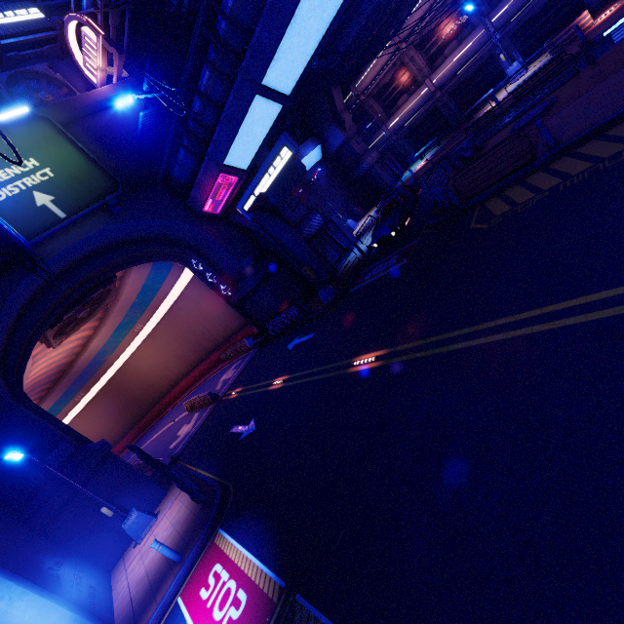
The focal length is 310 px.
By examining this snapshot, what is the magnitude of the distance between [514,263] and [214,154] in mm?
15259

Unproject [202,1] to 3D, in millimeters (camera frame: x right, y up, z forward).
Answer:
(-4068, 11516, 11570)

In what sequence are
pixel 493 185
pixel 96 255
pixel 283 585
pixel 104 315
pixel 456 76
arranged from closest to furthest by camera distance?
pixel 283 585 → pixel 493 185 → pixel 96 255 → pixel 456 76 → pixel 104 315

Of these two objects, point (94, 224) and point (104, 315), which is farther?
point (104, 315)

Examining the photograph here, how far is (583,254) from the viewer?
6.57 m

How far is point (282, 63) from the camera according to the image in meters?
12.3

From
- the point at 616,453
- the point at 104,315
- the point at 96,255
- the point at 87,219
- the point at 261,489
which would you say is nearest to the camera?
the point at 616,453

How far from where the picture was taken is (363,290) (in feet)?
51.5

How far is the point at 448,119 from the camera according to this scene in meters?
28.1

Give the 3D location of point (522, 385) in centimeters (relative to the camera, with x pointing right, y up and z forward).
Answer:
(370, -129, 549)

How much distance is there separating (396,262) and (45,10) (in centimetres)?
3158

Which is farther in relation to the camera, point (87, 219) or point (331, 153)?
point (331, 153)

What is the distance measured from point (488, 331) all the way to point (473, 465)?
315cm

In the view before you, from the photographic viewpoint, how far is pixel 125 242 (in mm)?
20312

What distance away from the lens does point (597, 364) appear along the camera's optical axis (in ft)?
15.8

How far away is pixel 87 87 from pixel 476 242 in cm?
2844

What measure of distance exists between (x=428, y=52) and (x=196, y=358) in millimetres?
36199

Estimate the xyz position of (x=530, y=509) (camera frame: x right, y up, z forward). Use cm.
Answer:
(289, -261, 412)

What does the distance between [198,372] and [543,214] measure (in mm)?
34488

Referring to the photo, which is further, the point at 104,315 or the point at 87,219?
the point at 104,315

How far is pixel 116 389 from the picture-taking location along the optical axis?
129ft

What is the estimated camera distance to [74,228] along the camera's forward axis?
55.0ft

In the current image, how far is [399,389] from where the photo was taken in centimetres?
795
